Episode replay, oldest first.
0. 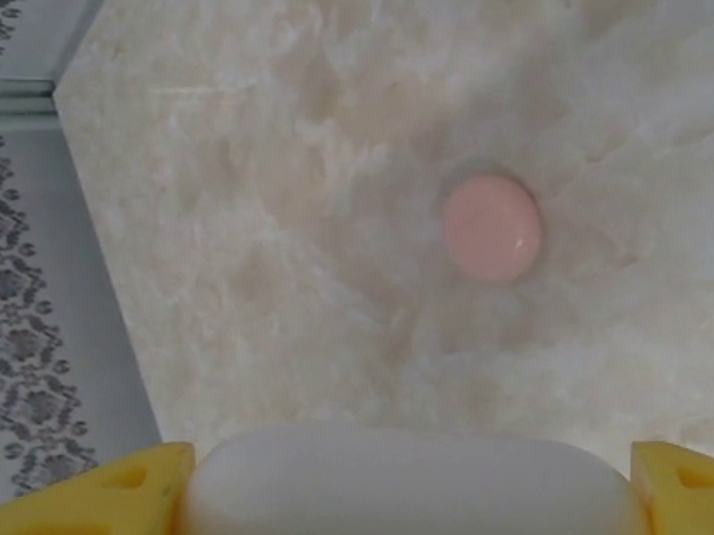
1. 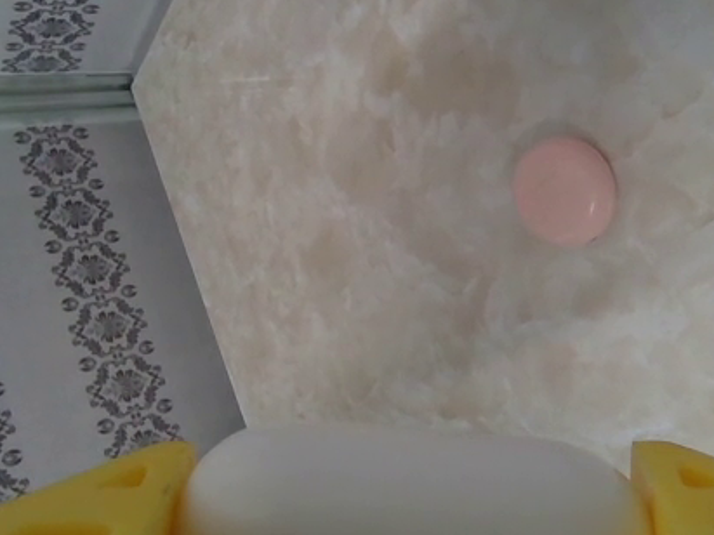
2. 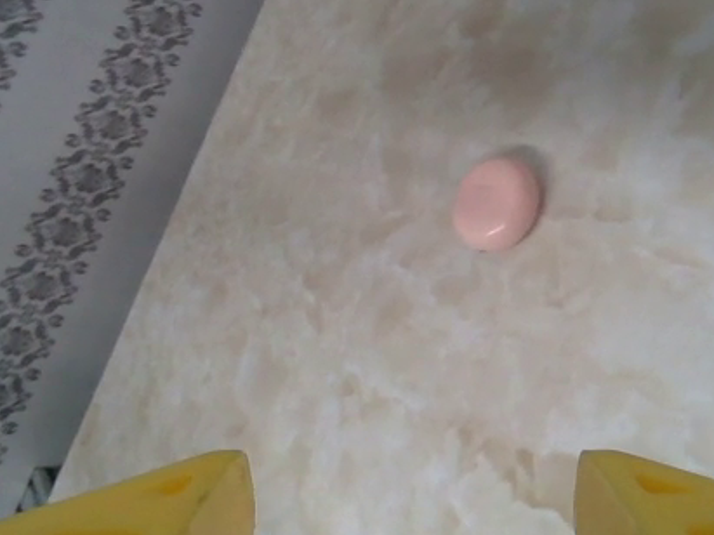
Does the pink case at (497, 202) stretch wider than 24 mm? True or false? True.
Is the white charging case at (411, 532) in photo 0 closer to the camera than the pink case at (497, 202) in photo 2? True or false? True.
